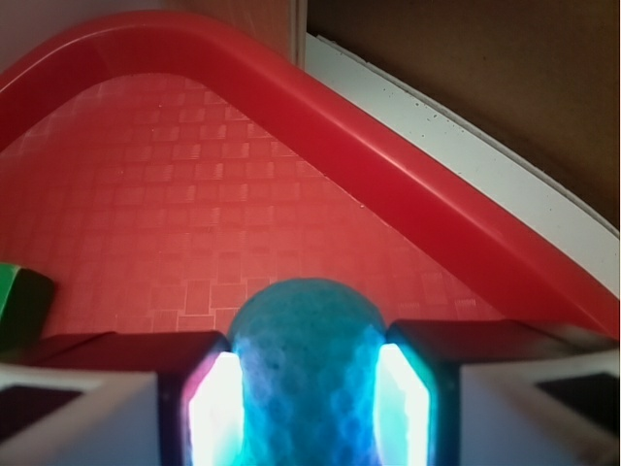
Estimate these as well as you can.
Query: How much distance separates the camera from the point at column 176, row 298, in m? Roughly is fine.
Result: Maybe 0.09 m.
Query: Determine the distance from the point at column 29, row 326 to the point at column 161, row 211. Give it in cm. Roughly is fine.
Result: It's about 5 cm.
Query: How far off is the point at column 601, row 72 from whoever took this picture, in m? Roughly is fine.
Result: It's about 0.08 m away.
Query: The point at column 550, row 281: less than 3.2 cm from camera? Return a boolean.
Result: False
